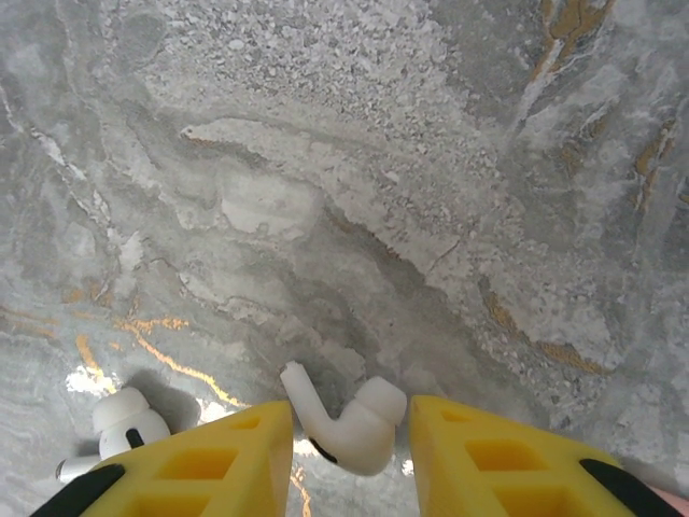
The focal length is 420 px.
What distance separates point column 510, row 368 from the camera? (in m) 0.104 m
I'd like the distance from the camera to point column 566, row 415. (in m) 0.104 m
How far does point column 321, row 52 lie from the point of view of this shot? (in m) 0.098 m
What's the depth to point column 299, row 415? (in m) 0.102 m
